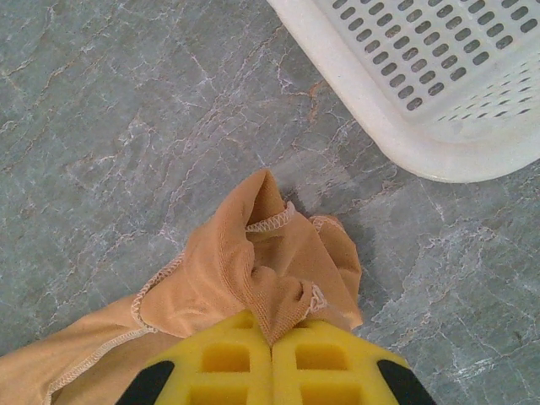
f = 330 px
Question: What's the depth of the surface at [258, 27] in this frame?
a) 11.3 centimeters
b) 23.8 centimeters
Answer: b)

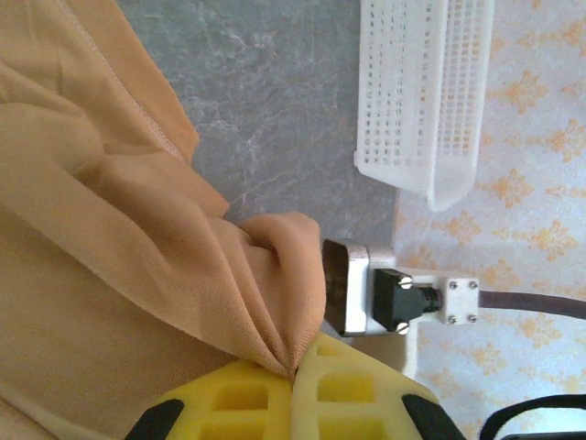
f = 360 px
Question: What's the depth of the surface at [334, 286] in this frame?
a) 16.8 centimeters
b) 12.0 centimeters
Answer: a)

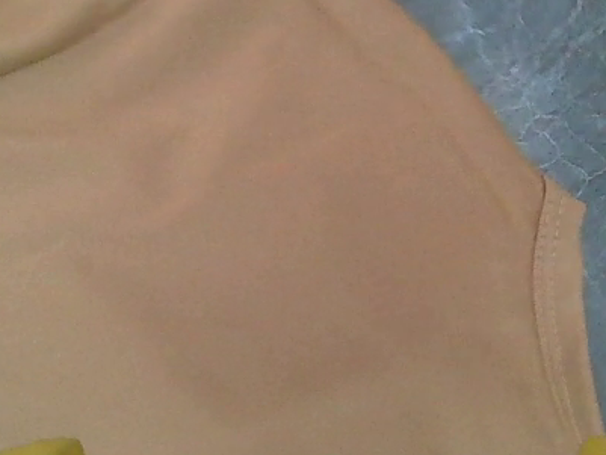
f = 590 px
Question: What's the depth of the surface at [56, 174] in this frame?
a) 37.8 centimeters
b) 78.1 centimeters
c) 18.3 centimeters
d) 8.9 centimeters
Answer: c)

